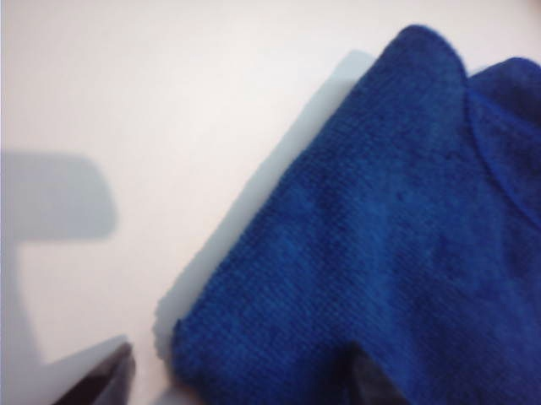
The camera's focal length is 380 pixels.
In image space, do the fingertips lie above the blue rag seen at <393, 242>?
no
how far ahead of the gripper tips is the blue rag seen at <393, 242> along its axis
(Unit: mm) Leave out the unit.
31
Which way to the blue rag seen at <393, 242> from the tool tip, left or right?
right
